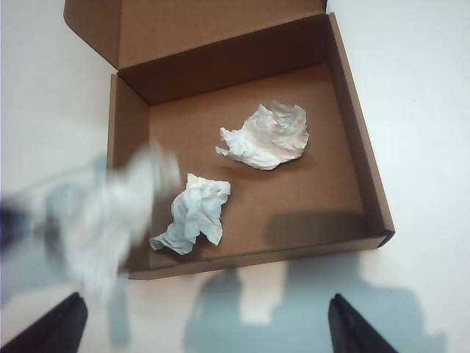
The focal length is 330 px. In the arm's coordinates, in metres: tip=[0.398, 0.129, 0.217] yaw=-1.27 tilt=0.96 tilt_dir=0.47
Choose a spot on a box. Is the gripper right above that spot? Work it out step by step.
Box: at (198, 64)
Going straight down, the gripper lands at: (283, 312)
Offset right in the image ~ -0.066 m
Offset up in the image ~ 0.209 m
Image right, in the arm's axes = (cos(yaw), sin(yaw)) = (cos(-1.27), sin(-1.27)) = (0.296, -0.955)
Image up, in the arm's axes = (-sin(yaw), cos(yaw)) = (0.955, 0.296)
Move = offset right * image right + offset up * image up = -0.066 * (0.296, -0.955) + 0.209 * (0.955, 0.296) = (0.180, 0.125) m
New position = tip + move = (0.398, 0.129) + (0.180, 0.125) = (0.578, 0.254) m
Length of the move = sqrt(0.180**2 + 0.125**2) = 0.219 m
Lined up (within 0.02 m)? 0.219 >= 0.02, so no
